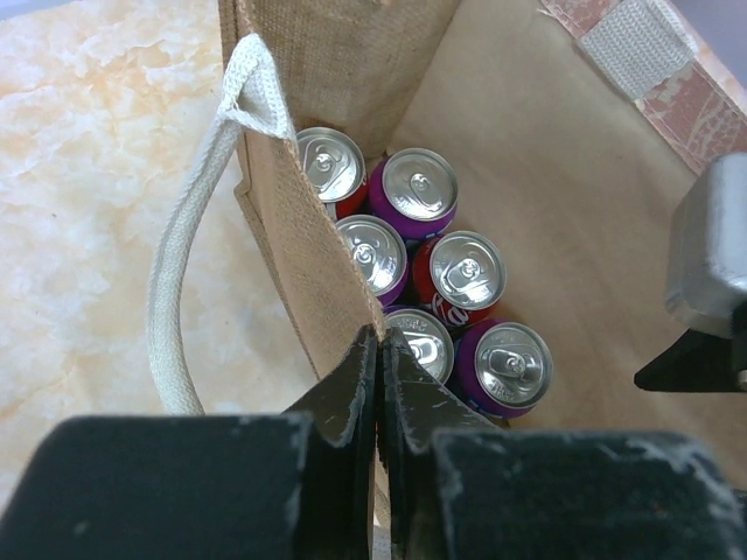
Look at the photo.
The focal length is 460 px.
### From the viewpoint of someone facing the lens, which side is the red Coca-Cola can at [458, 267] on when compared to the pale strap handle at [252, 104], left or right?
Left.

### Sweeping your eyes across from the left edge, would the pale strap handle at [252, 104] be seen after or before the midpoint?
Before.

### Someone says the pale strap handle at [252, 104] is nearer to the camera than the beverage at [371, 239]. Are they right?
Yes.

